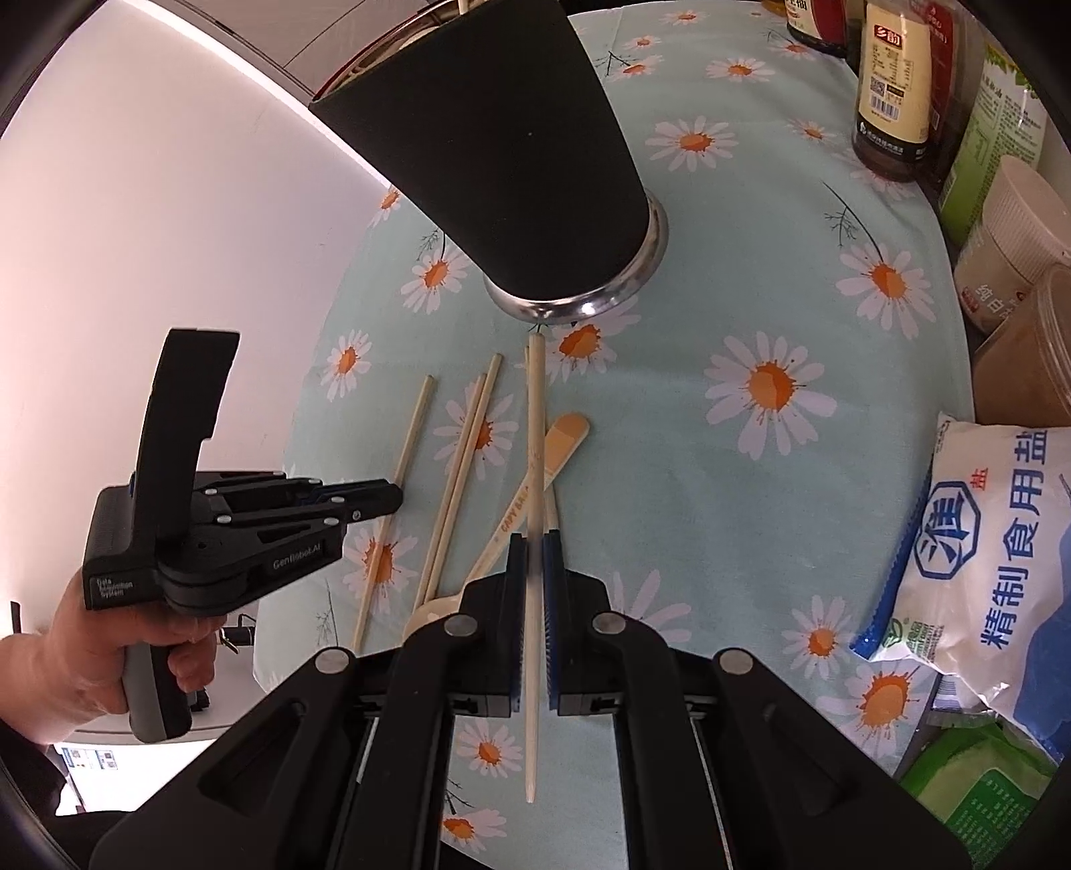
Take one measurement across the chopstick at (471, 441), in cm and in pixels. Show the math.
True span ~ 14.5 cm
Endpoints: (427, 601), (497, 353)
Span in pixels = sqrt((497 - 427)**2 + (601 - 353)**2) = 258 px
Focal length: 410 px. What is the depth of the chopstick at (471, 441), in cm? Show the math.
Depth = focal length * true span / span in pixels = 410 * 14.5 / 258 = 23.0 cm
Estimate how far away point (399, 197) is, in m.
0.334
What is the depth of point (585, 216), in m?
0.159
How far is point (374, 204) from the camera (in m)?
1.412
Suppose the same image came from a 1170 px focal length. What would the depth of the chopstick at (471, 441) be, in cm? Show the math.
Depth = focal length * true span / span in pixels = 1170 * 14.5 / 258 = 65.8 cm
